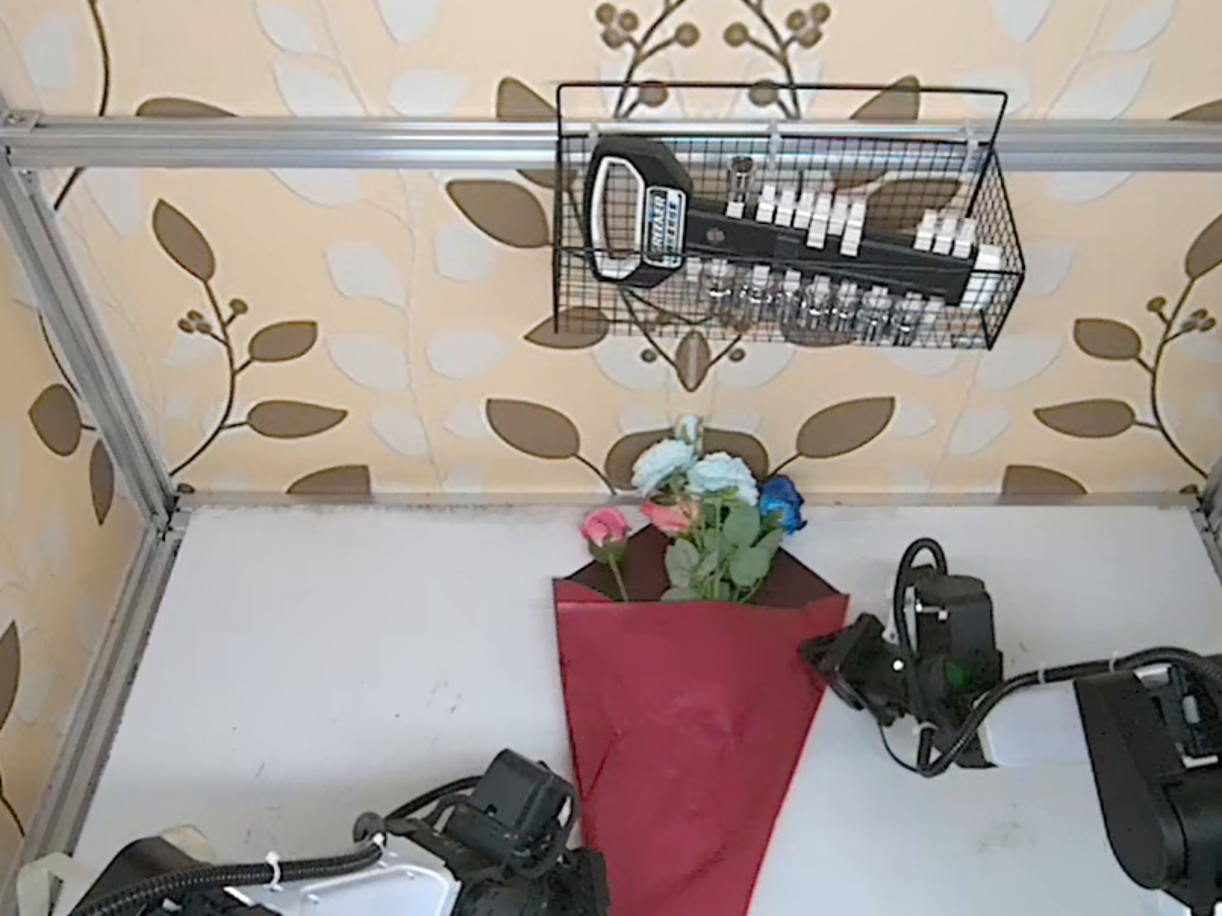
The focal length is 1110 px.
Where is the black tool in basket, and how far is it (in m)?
(645, 221), 0.877 m
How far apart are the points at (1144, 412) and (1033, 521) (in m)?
0.157
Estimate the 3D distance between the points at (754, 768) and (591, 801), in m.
0.152
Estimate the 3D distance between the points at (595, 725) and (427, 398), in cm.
39.8
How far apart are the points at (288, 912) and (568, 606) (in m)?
0.629
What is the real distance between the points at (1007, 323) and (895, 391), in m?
0.285
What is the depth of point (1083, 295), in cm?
106.5
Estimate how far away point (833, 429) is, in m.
1.196
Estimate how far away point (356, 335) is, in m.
1.106
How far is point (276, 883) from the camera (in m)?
0.528
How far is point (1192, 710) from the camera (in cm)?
67.4
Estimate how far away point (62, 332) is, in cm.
107.6
